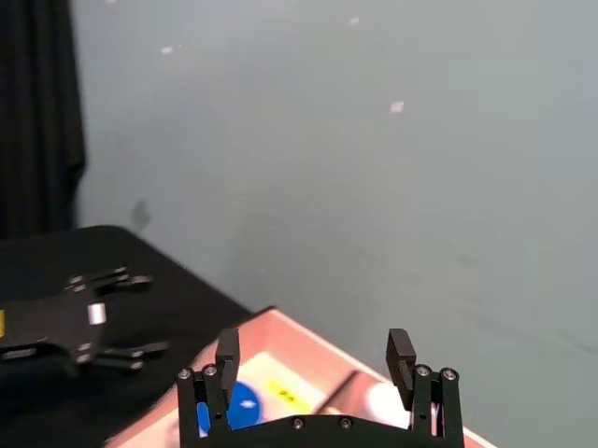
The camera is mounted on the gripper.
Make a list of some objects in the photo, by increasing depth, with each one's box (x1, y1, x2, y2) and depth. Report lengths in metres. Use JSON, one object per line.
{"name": "white round object", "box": [366, 383, 410, 428], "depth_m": 0.226}
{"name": "blue round lid", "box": [197, 382, 262, 433], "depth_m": 0.265}
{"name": "pink box", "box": [107, 308, 496, 448], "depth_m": 0.382}
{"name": "black curtain", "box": [0, 0, 85, 240], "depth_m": 0.797}

